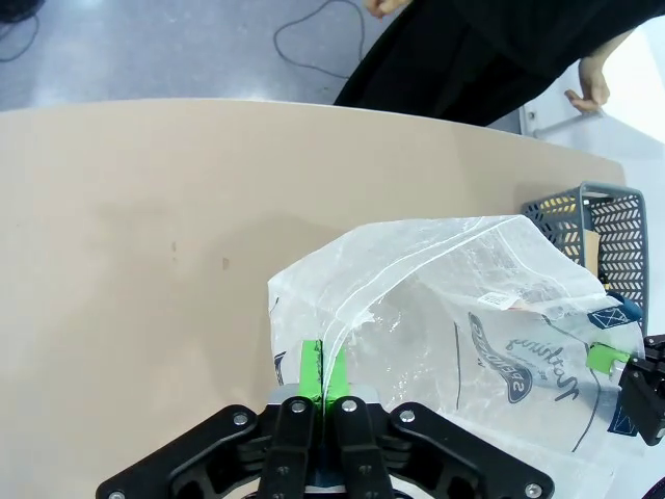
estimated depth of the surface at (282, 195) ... 42.9 cm
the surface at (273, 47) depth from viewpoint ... 134.7 cm
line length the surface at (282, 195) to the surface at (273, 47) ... 121.1 cm
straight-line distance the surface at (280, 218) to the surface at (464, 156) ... 29.5 cm
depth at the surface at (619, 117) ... 64.6 cm
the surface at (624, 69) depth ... 68.4 cm
